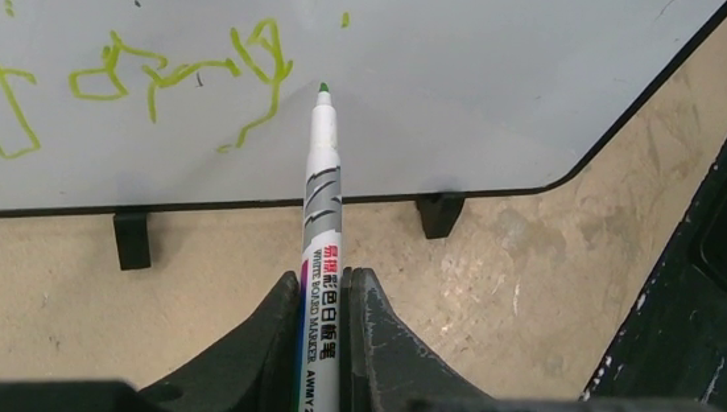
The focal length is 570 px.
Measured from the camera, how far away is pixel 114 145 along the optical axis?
0.682 feet

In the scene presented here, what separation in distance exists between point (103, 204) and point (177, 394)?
0.194 metres

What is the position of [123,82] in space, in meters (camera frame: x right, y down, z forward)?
(-0.078, -0.040, 0.181)

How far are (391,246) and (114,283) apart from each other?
13.5 centimetres

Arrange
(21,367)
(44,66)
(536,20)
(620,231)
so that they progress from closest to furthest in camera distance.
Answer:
1. (44,66)
2. (536,20)
3. (21,367)
4. (620,231)

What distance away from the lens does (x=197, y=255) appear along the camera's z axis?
27.1 centimetres

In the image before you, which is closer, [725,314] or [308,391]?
[308,391]

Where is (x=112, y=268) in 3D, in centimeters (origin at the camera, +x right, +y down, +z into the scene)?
(-11.4, 2.8, 25.9)

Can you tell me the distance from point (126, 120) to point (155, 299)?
98 millimetres

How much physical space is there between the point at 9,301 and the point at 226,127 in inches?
5.06

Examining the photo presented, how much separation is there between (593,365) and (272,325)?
0.893ft

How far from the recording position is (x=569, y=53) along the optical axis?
20.8cm

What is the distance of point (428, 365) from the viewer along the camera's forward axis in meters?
0.085

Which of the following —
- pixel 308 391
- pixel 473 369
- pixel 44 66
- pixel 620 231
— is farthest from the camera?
pixel 620 231

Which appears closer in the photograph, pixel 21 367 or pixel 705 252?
pixel 21 367

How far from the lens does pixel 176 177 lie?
232 mm

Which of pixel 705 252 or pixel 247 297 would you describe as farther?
pixel 705 252

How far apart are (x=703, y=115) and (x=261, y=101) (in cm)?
32.7

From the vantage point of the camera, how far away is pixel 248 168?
0.774ft

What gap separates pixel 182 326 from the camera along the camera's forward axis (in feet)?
0.862

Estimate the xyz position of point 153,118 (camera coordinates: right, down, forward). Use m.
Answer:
(-0.074, -0.031, 0.198)

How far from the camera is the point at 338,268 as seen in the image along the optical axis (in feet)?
0.446

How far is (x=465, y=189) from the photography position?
0.285m
